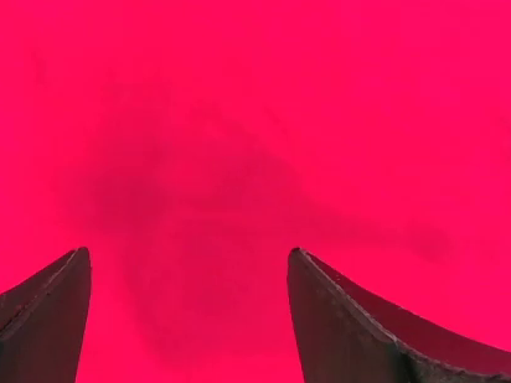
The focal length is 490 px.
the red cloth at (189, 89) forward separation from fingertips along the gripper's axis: 89 millimetres
